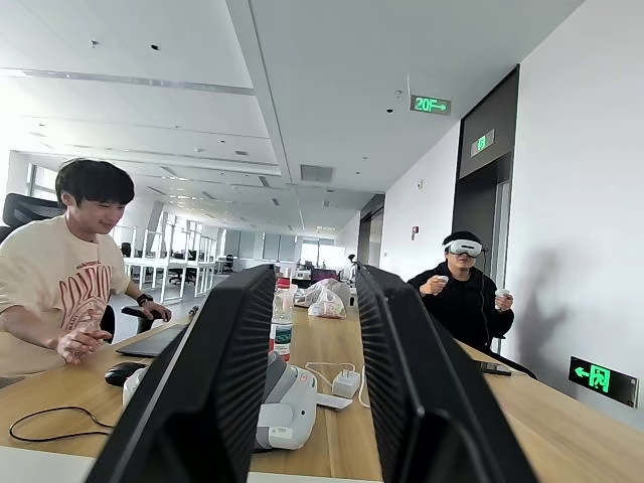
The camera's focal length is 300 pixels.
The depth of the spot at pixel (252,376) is 2.9 in.
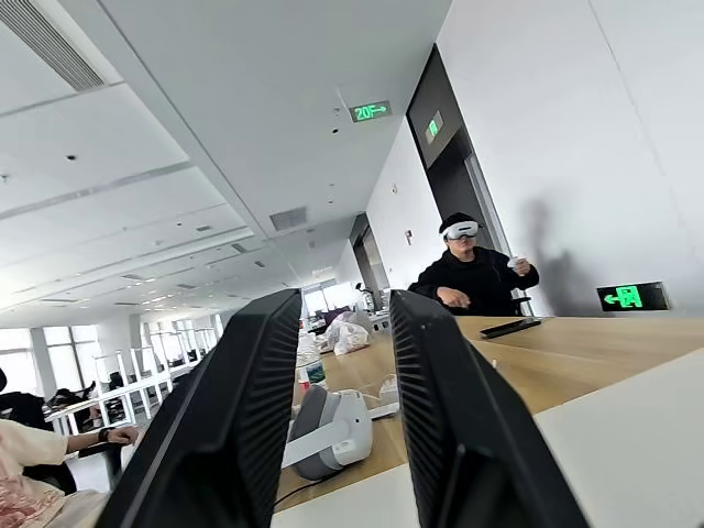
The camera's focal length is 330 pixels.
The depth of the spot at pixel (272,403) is 2.7 in.
